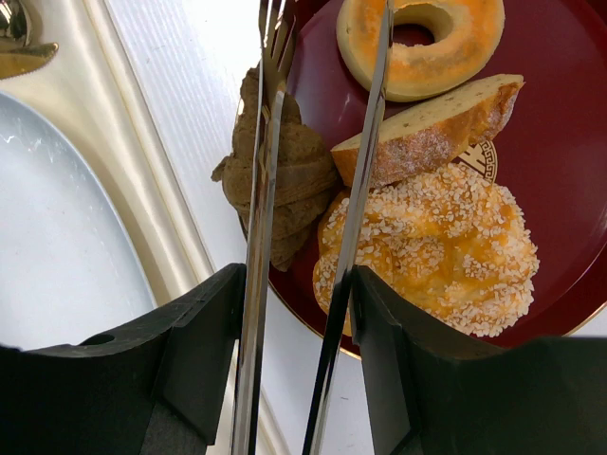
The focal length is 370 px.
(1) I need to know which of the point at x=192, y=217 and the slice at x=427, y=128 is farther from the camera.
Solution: point at x=192, y=217
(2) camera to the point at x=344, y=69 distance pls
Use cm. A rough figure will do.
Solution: 25
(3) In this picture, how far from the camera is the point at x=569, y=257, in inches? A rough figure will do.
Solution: 11
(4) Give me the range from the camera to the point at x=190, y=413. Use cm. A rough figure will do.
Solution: 9
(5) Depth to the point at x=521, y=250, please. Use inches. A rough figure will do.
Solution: 8
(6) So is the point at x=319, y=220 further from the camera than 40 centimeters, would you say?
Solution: No
